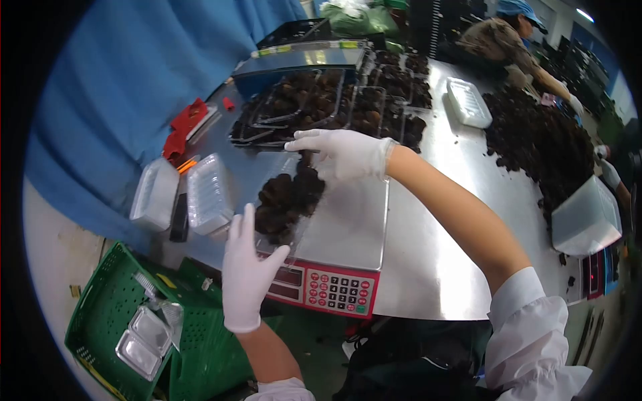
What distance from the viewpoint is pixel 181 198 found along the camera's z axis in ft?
1.85

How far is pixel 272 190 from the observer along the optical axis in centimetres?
34.3

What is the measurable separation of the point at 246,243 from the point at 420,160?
0.25m

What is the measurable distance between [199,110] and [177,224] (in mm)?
552

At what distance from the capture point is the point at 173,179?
545 mm

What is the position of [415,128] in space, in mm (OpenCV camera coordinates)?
(223, -211, 516)

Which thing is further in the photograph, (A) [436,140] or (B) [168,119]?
(B) [168,119]

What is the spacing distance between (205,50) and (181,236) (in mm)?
930

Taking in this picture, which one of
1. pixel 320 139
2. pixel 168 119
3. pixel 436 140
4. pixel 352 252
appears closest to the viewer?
pixel 320 139

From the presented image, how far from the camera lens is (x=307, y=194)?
0.38 m

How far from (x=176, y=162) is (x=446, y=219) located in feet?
3.02

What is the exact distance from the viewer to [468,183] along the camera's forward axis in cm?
45.4

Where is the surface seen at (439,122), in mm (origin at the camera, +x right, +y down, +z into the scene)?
(335, -262, 566)

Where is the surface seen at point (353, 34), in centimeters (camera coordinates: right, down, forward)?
(18.1, -178.3, 160.6)

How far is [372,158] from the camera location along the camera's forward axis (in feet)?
0.80

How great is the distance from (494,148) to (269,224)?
68.3 centimetres

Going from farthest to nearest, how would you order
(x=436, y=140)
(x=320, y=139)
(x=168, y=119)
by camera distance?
(x=168, y=119), (x=436, y=140), (x=320, y=139)

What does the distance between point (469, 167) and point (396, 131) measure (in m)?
0.23

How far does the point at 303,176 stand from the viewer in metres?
0.39

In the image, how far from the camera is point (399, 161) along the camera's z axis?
23.1 cm

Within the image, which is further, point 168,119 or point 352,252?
point 168,119

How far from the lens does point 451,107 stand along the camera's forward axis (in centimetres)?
58.9

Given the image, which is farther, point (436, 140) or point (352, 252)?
point (436, 140)
